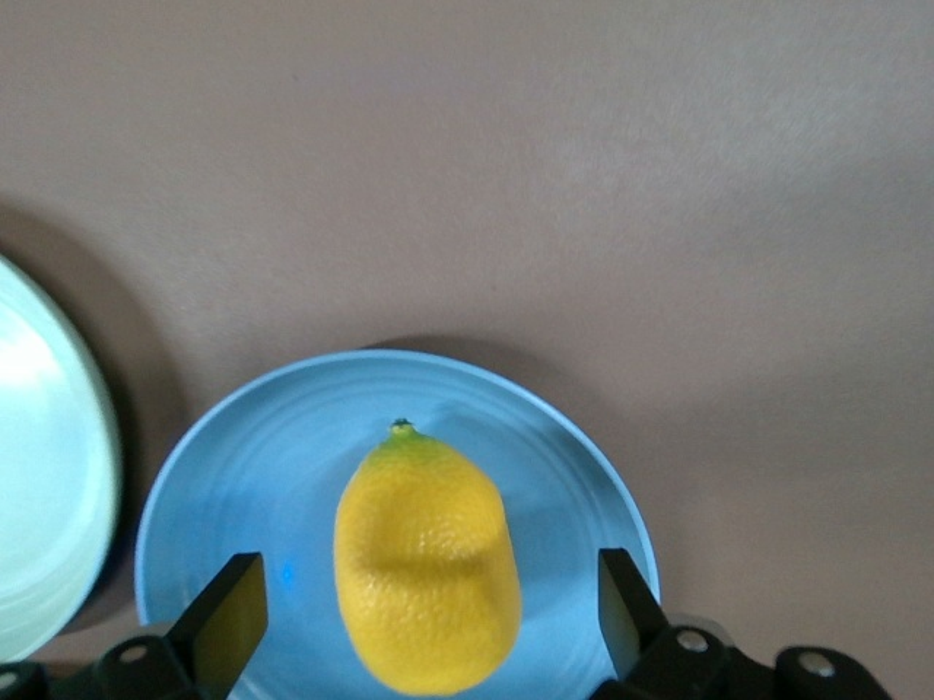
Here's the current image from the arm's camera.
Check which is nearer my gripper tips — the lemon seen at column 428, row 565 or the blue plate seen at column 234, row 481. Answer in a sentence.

Looking at the lemon seen at column 428, row 565 and the blue plate seen at column 234, row 481, the one closer to the robot's fingers is the lemon.

